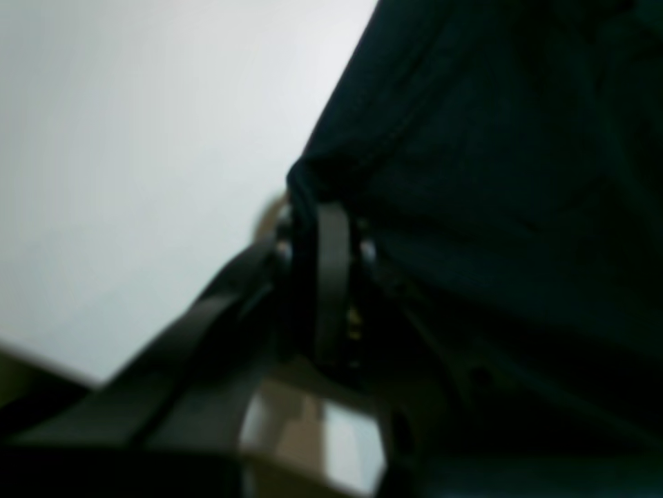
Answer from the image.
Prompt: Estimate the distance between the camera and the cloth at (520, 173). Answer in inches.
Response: 6.0 inches.

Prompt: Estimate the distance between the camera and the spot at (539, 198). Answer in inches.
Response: 6.0 inches.

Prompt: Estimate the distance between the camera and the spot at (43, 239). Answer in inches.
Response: 4.8 inches.

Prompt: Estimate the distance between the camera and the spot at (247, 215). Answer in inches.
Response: 5.1 inches.

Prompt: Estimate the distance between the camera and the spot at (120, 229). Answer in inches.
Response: 4.9 inches.

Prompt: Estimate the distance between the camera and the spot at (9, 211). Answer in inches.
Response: 4.7 inches.

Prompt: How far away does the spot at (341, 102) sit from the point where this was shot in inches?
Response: 5.4 inches.

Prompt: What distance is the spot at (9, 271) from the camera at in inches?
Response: 4.7 inches.

